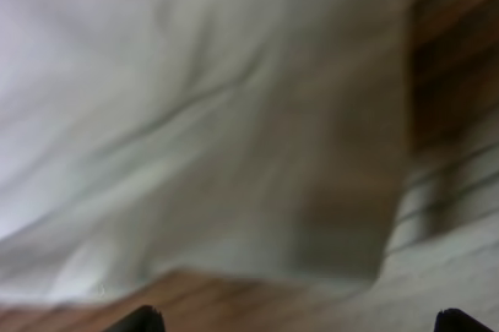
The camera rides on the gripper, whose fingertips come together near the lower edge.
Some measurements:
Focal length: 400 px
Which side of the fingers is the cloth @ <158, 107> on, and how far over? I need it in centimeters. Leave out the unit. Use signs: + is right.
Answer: -3.8
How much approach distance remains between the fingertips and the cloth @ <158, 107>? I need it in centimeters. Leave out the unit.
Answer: 3.6
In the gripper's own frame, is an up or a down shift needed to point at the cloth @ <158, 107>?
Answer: up
